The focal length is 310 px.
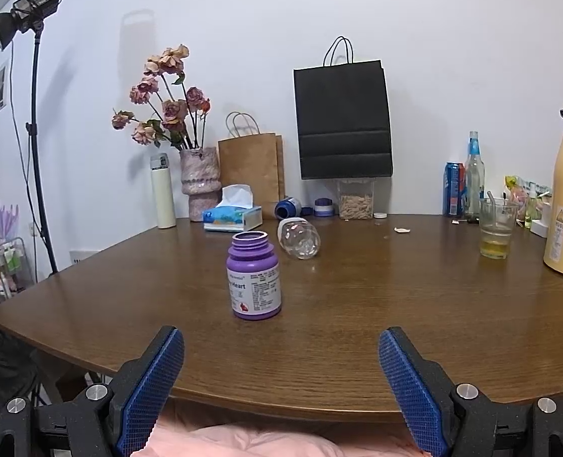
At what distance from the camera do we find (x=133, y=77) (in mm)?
1039

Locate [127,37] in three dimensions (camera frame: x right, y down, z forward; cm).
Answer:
(-64.3, -81.9, 99.9)

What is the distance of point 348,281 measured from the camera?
1.496 feet

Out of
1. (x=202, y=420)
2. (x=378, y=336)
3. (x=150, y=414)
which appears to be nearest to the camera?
(x=150, y=414)

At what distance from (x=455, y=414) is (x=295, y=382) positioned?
210 mm

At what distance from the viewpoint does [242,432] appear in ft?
0.887

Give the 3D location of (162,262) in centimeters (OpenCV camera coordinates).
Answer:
(-24.8, 6.8, 60.4)

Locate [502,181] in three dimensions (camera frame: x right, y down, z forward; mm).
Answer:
(725, -168, 813)

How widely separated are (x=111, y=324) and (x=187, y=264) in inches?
9.35

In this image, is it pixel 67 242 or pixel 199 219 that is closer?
pixel 199 219

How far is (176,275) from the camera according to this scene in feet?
1.735

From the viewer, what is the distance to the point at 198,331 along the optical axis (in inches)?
13.55

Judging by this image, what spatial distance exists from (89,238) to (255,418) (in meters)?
1.373

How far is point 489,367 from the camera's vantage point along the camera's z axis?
225 mm

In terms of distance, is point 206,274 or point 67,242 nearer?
point 206,274

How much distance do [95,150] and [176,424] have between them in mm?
1237

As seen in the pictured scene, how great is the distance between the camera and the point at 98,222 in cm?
125.6

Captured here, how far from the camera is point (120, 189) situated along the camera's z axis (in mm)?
1178

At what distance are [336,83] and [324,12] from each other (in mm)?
316

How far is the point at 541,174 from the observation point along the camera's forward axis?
2.502 feet

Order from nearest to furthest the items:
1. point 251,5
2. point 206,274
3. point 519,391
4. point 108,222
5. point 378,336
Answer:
point 519,391
point 378,336
point 206,274
point 251,5
point 108,222

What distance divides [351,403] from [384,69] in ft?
3.044

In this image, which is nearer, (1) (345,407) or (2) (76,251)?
(1) (345,407)
